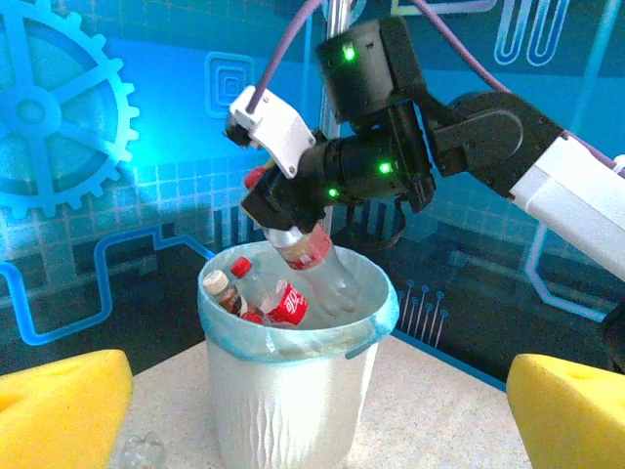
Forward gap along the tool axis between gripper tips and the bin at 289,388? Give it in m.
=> 0.239 m in the pointing direction.
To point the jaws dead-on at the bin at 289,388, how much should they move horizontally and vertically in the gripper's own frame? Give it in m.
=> It needs 0.032 m left and 0.283 m down.
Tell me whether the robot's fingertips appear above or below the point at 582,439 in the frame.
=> The robot's fingertips appear above the point at 582,439 in the frame.
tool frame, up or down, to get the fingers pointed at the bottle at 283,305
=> Move down.
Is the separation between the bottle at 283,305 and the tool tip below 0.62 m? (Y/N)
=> Y
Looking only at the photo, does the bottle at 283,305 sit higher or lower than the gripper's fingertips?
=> In the photo, the bottle at 283,305 appears higher than the gripper's fingertips.
